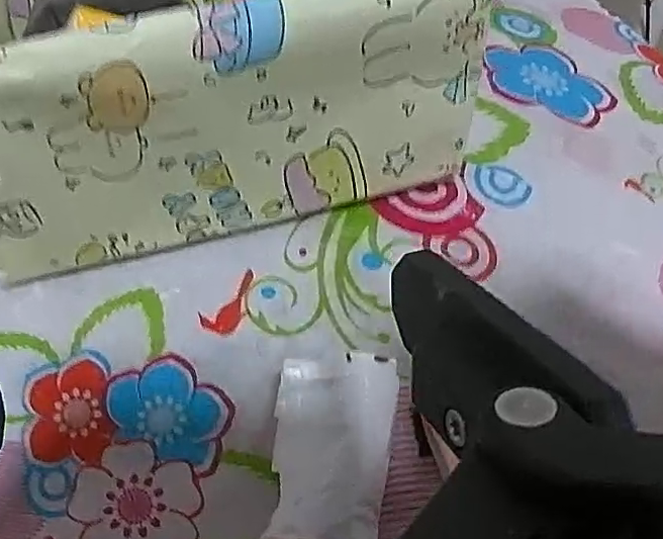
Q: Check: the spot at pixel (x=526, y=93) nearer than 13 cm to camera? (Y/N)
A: N
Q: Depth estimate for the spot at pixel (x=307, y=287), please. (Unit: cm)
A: 22.9 cm
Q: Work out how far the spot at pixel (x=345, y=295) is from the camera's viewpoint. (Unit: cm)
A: 22.8 cm
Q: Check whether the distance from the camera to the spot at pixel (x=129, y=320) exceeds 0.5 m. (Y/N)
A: N
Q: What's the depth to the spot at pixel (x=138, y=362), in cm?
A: 20.3 cm
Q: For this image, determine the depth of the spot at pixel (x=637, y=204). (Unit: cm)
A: 26.9 cm
